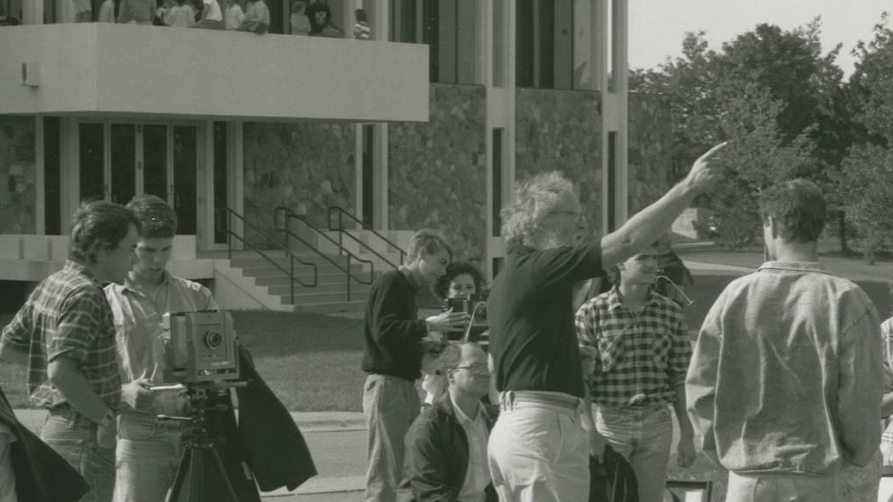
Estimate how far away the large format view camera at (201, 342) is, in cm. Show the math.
Endpoints: (163, 346), (239, 346)
Physical span ≈ 29.1 cm
Span in the image = 239 - 163 = 76 px
Focal length ≈ 2200 px
Distance = focal length · physical span / span in the image = 2200 · 29.1 / 76 = 842.4 cm
